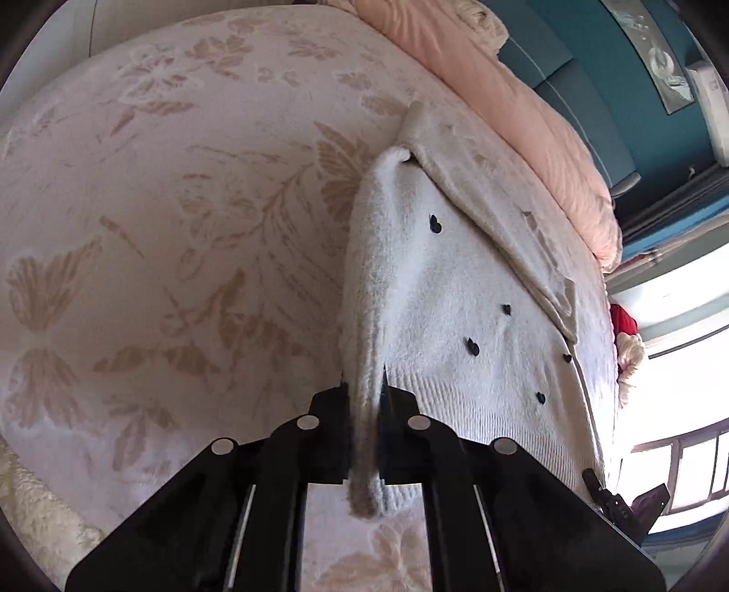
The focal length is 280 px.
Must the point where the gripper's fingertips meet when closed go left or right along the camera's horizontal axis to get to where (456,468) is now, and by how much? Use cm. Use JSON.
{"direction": "right", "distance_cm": 2.3}

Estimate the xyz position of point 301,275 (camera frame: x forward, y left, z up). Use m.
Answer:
(0.211, 0.048, 0.016)

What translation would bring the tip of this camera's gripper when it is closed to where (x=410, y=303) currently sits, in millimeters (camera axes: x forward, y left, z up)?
(113, -40, 29)

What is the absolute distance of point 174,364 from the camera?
14.0cm

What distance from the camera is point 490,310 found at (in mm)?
322

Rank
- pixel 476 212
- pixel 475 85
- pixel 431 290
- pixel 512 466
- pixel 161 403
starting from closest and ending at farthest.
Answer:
pixel 512 466 → pixel 161 403 → pixel 431 290 → pixel 476 212 → pixel 475 85

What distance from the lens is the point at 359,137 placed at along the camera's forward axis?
0.309 m

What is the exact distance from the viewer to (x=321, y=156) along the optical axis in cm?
26.3

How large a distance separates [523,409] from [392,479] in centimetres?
32.6

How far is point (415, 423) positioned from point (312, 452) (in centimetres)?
3.1

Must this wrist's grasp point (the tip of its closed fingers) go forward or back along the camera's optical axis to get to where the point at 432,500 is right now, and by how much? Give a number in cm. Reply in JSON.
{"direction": "back", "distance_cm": 8.0}

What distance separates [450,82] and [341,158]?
2.065 feet

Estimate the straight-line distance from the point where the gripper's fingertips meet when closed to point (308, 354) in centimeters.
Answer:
7.6

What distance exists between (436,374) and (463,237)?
7.34 inches

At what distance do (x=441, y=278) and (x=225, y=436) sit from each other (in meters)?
0.241

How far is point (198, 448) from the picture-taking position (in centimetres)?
13.1

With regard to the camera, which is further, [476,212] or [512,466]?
[476,212]

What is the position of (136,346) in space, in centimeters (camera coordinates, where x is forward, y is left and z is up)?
(12.8, 14.0, -3.0)

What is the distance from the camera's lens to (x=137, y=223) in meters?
0.145

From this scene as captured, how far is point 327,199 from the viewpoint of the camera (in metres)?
0.250

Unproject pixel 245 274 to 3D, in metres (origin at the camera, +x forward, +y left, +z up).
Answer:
(0.186, 0.084, 0.016)

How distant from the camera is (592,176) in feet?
3.157

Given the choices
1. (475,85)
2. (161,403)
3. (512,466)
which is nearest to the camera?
(512,466)

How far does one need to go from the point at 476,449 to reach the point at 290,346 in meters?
0.148

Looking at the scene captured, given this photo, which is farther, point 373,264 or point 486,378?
point 486,378

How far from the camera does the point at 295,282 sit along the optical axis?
206mm

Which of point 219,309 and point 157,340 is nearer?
point 157,340
